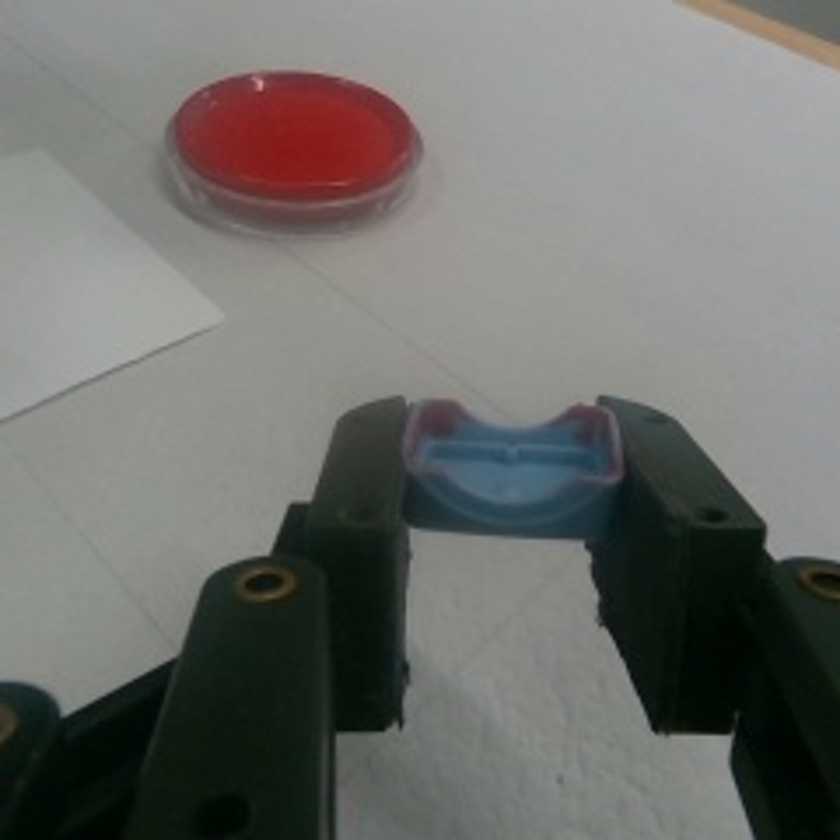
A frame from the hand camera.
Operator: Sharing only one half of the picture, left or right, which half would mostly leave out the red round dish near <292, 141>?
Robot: right
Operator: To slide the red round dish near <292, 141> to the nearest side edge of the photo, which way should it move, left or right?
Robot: left
